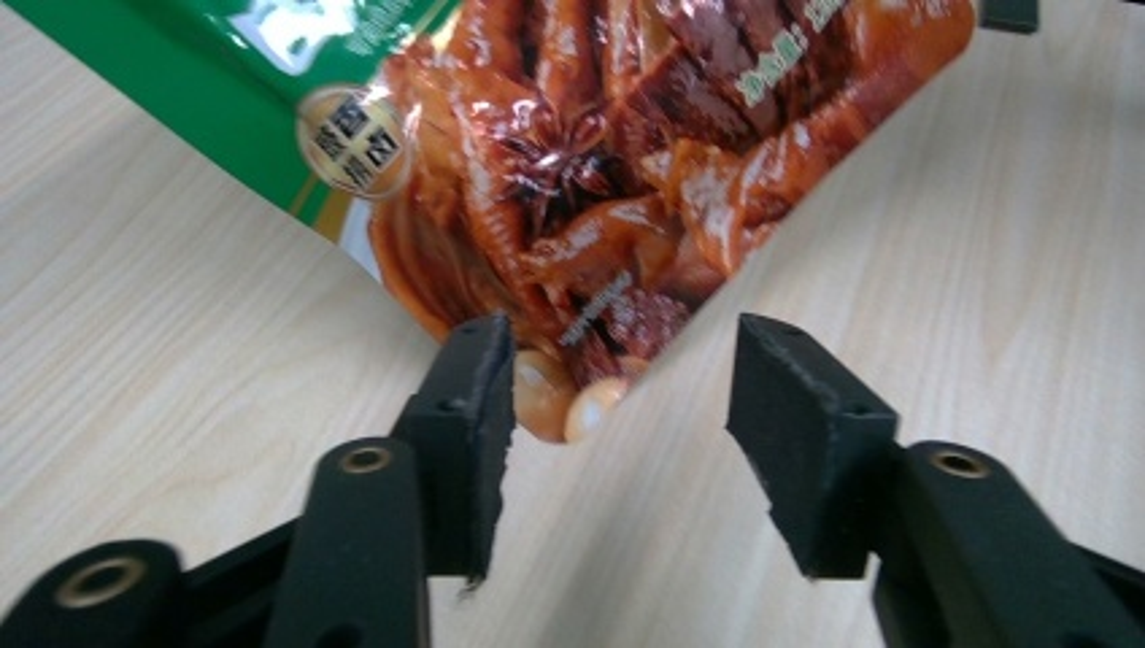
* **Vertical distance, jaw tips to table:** 1.9 inches
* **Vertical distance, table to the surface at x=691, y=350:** 0.0 inches
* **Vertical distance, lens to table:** 5.9 inches
